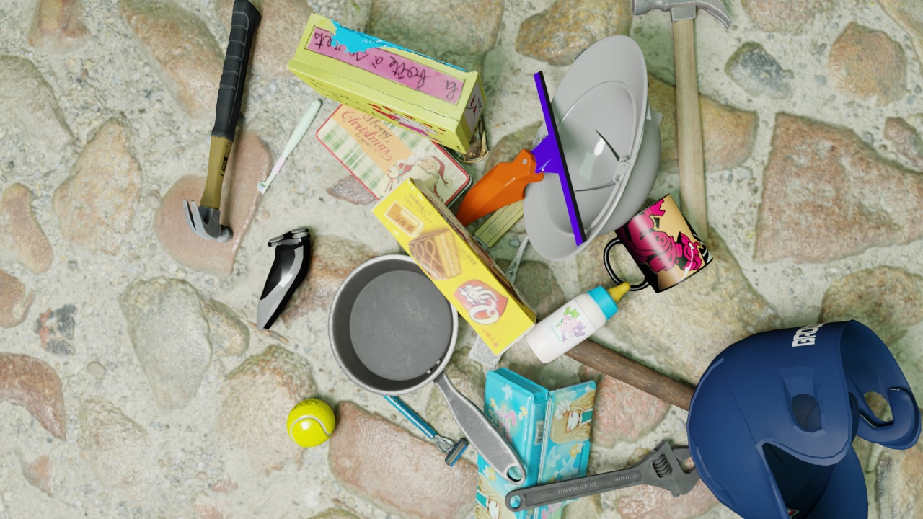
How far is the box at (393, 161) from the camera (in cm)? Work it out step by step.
Edge pixels: (318, 127), (461, 194)
Physical span ≈ 21.5 cm
Span in the image = √((461 - 318)² + (194 - 127)²) = 158 px
Focal length ≈ 660 px
Depth = focal length · physical span / span in the image = 660 · 21.5 / 158 = 89.8 cm
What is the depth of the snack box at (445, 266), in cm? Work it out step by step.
Edge pixels: (393, 190), (520, 338)
Physical span ≈ 24.2 cm
Span in the image = √((520 - 393)² + (338 - 190)²) = 195 px
Depth = focal length · physical span / span in the image = 660 · 24.2 / 195 = 81.9 cm
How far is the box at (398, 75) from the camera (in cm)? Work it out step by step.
Edge pixels: (299, 44), (481, 118)
Physical span ≈ 24.2 cm
Span in the image = √((481 - 299)² + (118 - 44)²) = 196 px
Depth = focal length · physical span / span in the image = 660 · 24.2 / 196 = 81.5 cm
